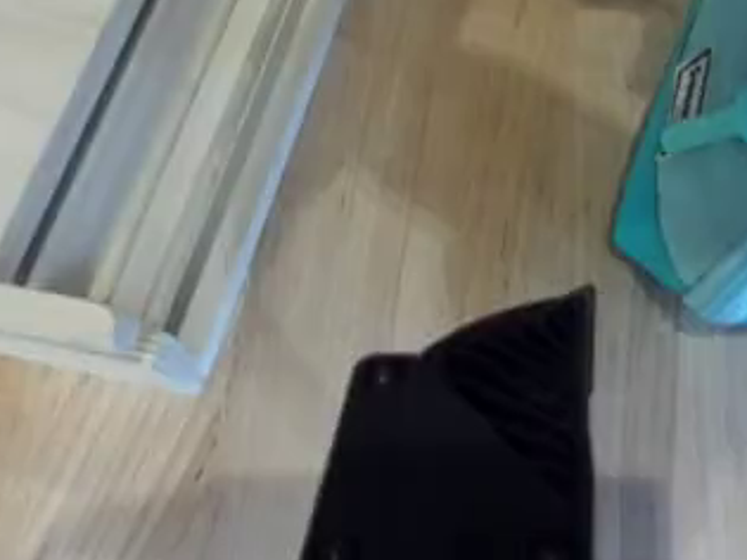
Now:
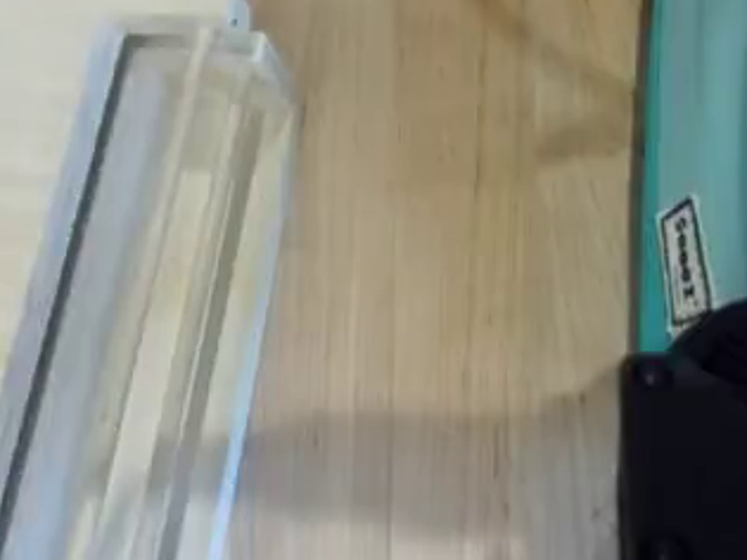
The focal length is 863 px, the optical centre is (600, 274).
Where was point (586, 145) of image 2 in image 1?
[622, 2]
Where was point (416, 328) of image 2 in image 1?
[447, 123]
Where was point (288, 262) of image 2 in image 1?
[339, 49]
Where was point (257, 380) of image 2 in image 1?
[297, 142]
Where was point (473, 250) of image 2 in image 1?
[507, 67]
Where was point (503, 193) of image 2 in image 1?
[541, 26]
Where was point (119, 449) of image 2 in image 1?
[173, 154]
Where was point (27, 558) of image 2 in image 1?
[83, 212]
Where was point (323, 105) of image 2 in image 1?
out of view
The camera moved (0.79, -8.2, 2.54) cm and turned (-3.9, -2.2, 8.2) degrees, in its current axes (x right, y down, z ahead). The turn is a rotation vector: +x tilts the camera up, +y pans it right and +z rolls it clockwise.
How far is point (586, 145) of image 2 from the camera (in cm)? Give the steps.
Same point in image 1: (622, 2)
Lens distortion: small
Corrected for the turn = (622, 2) rotated by (3.9, 2.2, -8.2) degrees = (612, -67)
Disparity in y = -67 − 145 = -212 px
Pixels from centre = -67 − 274 = -341 px
Depth = (focal length × move down − pixels from centre × move ahead) / disparity = (863 × (-8.2) − (-341) × 2.54) / (-212) = (-7076.6 − (-866.14)) / (-212) = -6210.46 / (-212) = 29.3 cm
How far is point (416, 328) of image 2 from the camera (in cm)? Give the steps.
Same point in image 1: (447, 123)
Lens distortion: small
Corrected for the turn = (447, 123) rotated by (3.9, 2.2, -8.2) degrees = (455, 84)
Disparity in y = 84 − 328 = -244 px
Pixels from centre = 84 − 274 = -190 px
Depth = (focal length × move down − pixels from centre × move ahead) / disparity = (863 × (-8.2) − (-190) × 2.54) / (-244) = (-7076.6 − (-482.6)) / (-244) = -6594 / (-244) = 27.0 cm
